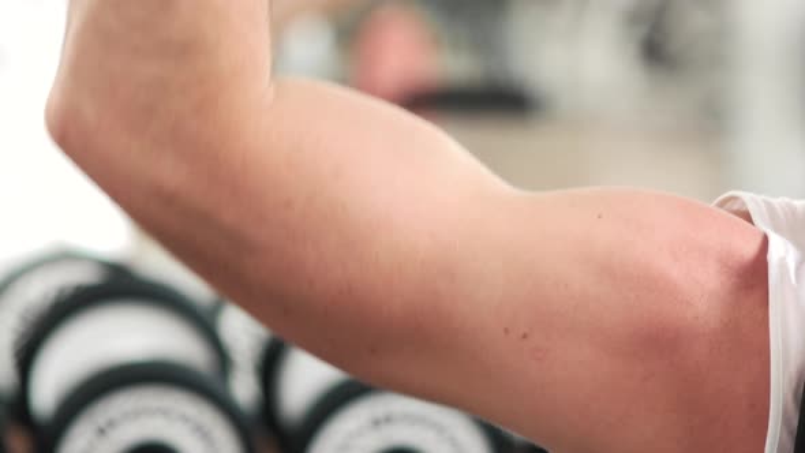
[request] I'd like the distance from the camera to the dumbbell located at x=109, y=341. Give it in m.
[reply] 1.21
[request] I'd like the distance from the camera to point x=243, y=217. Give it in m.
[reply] 0.93
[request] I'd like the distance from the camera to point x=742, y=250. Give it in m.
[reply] 0.98
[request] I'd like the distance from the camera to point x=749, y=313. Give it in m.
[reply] 0.96
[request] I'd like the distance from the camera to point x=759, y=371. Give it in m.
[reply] 0.96
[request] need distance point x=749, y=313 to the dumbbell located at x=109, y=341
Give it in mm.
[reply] 498
